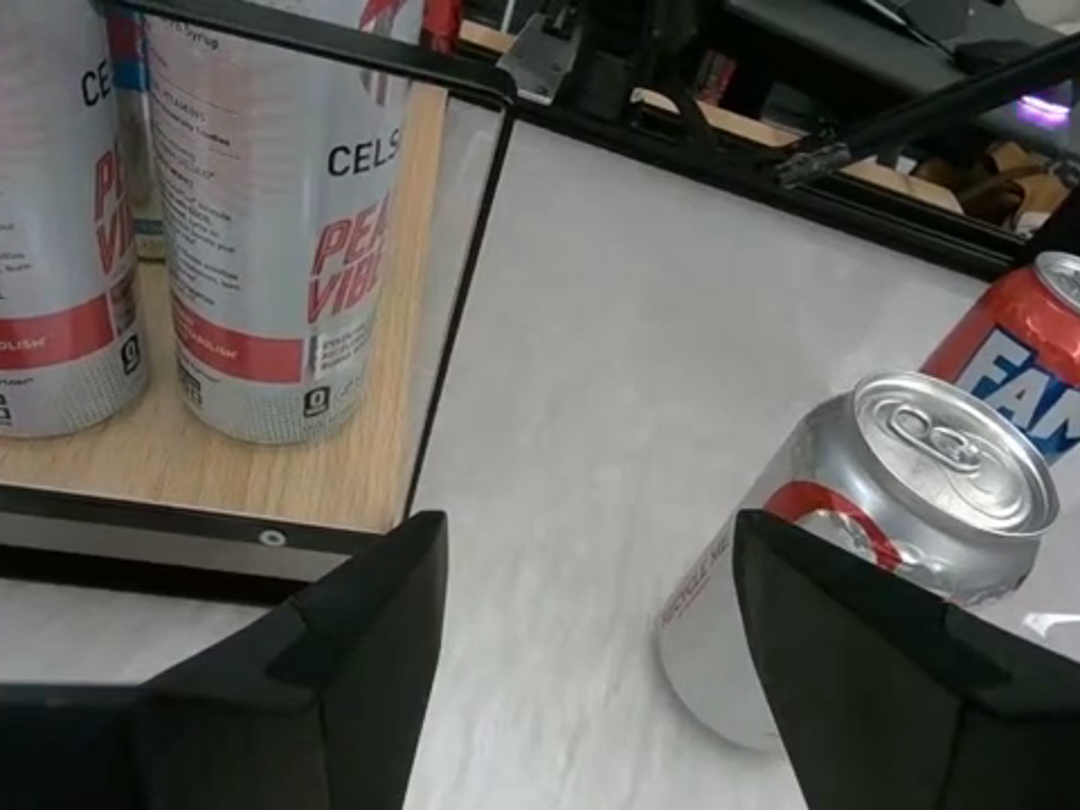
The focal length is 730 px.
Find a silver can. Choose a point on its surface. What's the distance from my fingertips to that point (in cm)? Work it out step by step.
Where the fingertips would meet: at (586, 540), depth ≈ 11.0 cm
Silver can: at (275, 120), depth ≈ 14.8 cm
Ahead = object depth − fingertip depth = 14.8 − 11.0 = 3.8 cm
Right of the fingertips ≈ -6.0 cm
Down from the fingertips ≈ -7.9 cm
Straight-line distance = √(ahead² + right² + down²) = √(3.8² + (-6.0)² + (-7.9)²) = 10.6 cm
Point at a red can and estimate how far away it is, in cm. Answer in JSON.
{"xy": [1049, 349], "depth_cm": 26.6}
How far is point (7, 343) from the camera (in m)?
0.17
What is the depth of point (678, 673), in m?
0.24
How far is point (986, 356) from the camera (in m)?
0.28
